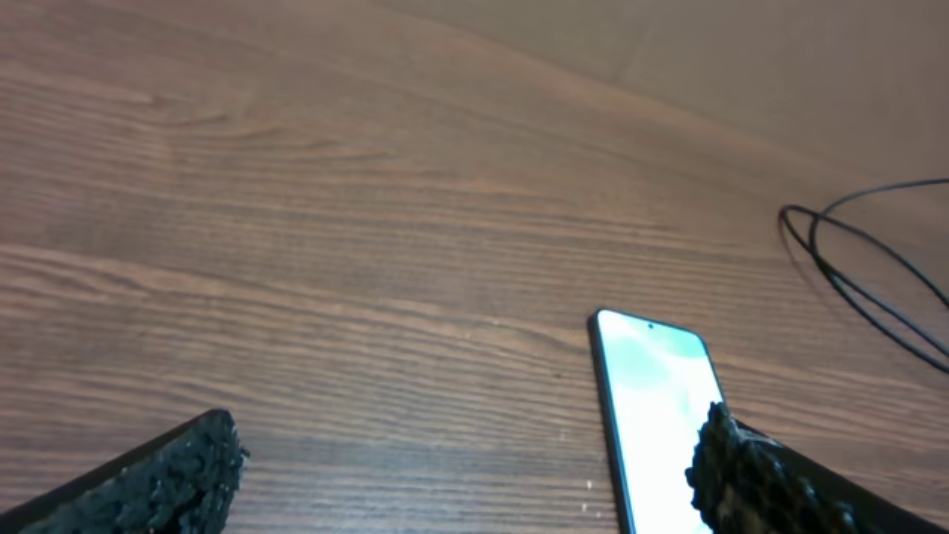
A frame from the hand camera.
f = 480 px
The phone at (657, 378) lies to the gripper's right.
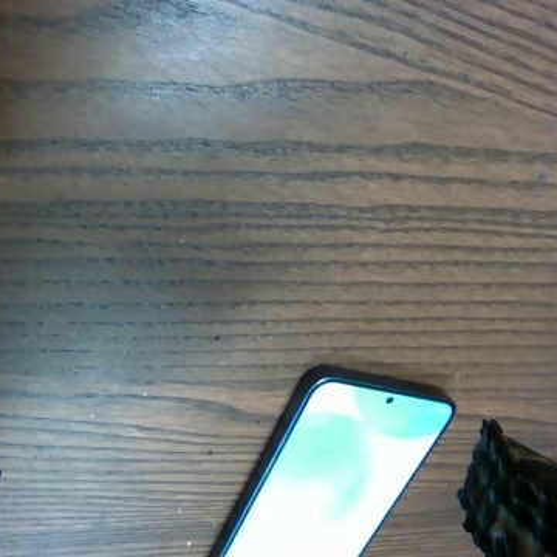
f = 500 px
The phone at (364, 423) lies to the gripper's right.
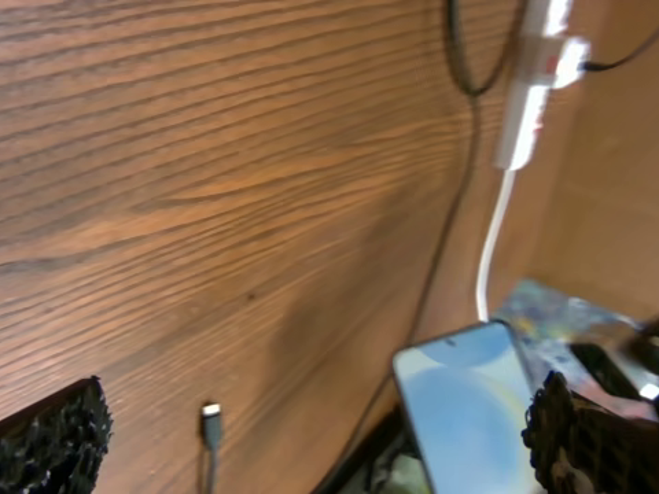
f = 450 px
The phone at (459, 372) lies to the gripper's right.
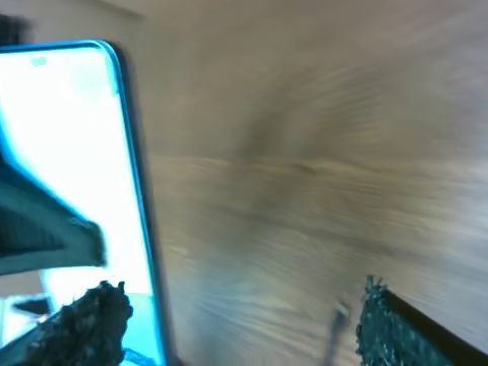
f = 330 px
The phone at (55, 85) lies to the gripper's left.
